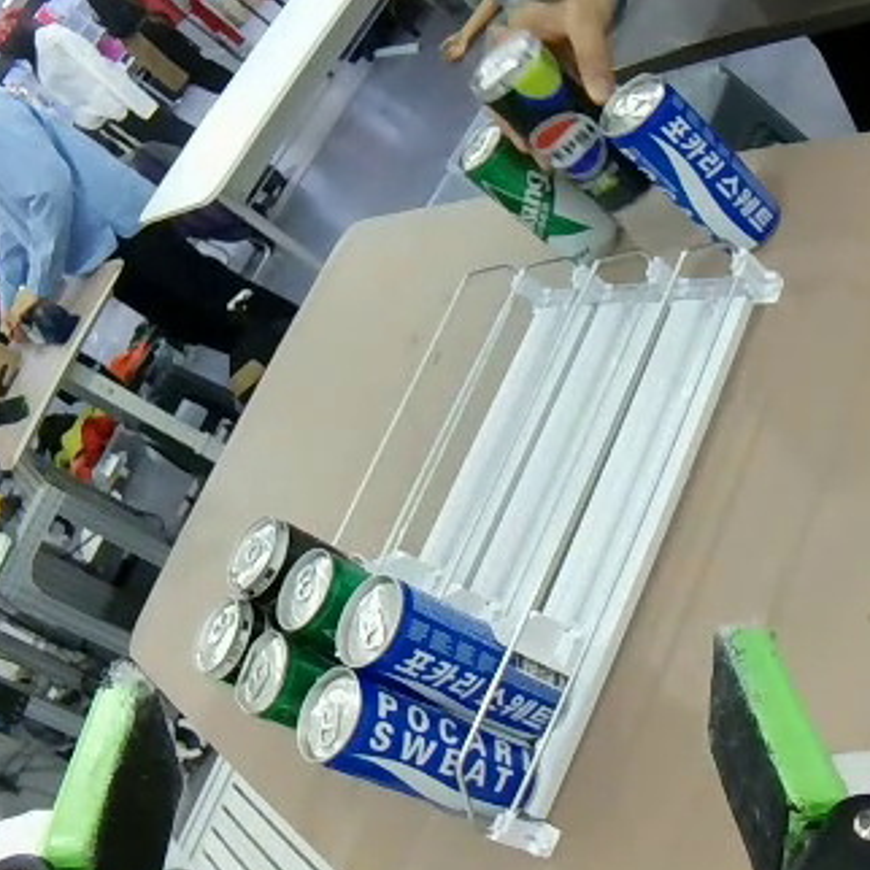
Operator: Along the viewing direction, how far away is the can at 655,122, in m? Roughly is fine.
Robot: 0.58m
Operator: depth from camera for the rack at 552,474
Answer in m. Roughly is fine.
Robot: 0.66m
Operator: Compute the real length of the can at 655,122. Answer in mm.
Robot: 138mm
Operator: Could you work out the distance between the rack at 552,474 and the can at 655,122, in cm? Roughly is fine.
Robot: 24cm
